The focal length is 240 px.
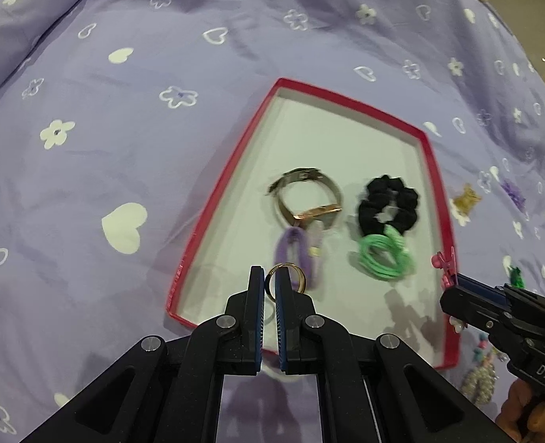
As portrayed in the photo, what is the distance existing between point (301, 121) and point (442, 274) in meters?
0.23

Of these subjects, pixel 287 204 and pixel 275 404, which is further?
pixel 287 204

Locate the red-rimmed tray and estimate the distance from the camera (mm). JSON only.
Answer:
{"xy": [224, 185], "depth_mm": 182}

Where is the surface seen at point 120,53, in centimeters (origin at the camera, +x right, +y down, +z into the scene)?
(-21.3, -23.4, 23.1)

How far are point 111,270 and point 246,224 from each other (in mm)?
107

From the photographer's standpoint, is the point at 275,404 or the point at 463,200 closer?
the point at 275,404

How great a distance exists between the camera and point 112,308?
0.13 meters

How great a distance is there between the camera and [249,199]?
19.8 centimetres

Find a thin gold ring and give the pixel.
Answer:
[303, 279]

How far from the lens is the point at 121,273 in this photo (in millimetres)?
141

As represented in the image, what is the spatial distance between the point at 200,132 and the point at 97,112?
0.12 m

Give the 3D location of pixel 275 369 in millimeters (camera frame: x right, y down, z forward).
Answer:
(2, 96, 137)

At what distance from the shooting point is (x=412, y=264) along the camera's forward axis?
0.19 m

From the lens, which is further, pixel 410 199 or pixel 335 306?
pixel 410 199

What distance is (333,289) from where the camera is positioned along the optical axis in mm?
173

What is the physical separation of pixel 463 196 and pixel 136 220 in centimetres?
37.0

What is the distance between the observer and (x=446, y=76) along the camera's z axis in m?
0.36

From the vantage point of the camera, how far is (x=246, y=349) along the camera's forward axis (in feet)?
0.24

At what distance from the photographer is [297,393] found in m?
0.13
